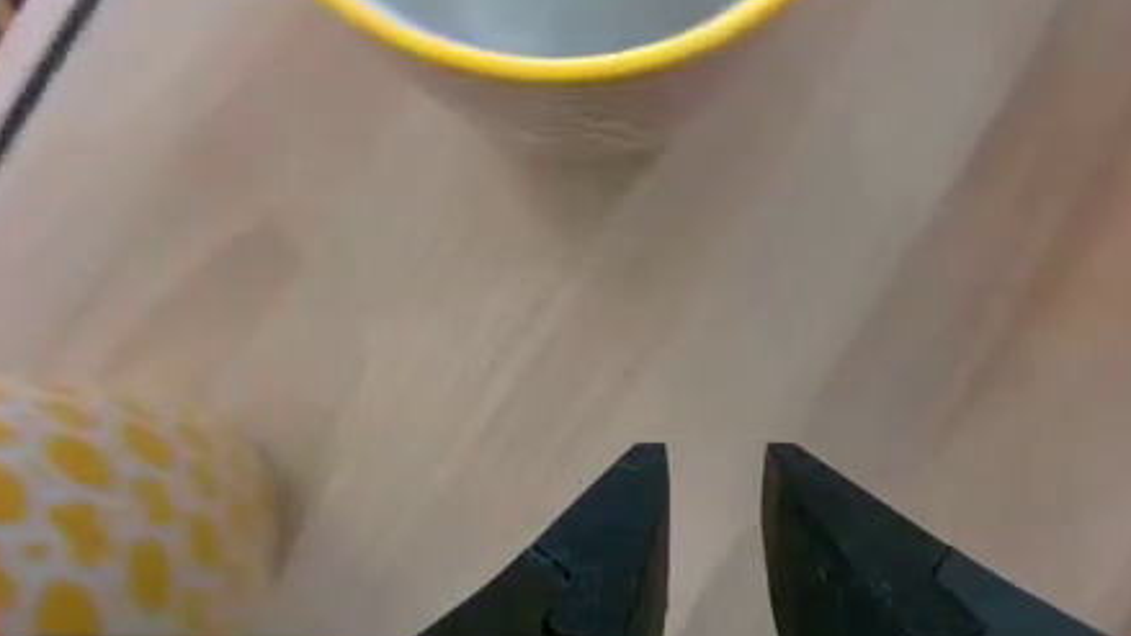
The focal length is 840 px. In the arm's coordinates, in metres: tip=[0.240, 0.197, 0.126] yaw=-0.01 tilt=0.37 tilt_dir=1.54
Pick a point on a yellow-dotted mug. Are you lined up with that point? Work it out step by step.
Yellow-dotted mug: at (11, 508)
Going straight down, the gripper lands at: (690, 423)
Offset right in the picture ≈ -0.092 m
Offset up in the picture ≈ -0.003 m
Picture right, in the arm's axes = (cos(yaw), sin(yaw)) = (cos(-0.01), sin(-0.01)) = (1.000, -0.010)
Picture up, in the arm's axes = (-sin(yaw), cos(yaw)) = (0.010, 1.000)
Move = offset right · picture right + offset up · picture up = -0.092 · (1.000, -0.010) + (-0.003) · (0.010, 1.000) = (-0.092, -0.002) m
Goal = tip + move = (0.240, 0.197) + (-0.092, -0.002) = (0.148, 0.195) m
Distance to move = √((-0.092)² + (-0.002)²) = 0.092 m
Lined up (within 0.02 m)? 0.092 ≥ 0.02, so no
